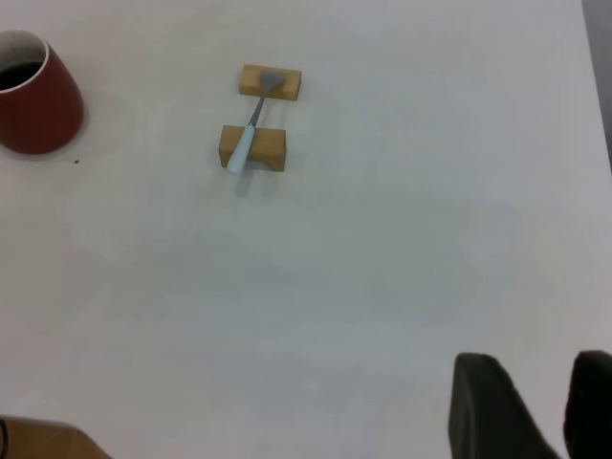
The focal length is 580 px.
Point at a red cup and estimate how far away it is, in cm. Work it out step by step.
Location: (41, 107)
Edge pixels: (42, 38), (42, 153)
Size in pixels = 153 - 38 = 115 px
True size ≈ 10.1 cm
Depth = focal length * true size / size in pixels = 580 * 10.1 / 115 = 50.9 cm
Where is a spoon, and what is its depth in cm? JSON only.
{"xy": [271, 80], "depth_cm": 57.8}
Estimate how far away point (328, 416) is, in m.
0.44
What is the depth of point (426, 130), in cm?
57.5
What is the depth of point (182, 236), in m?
0.51
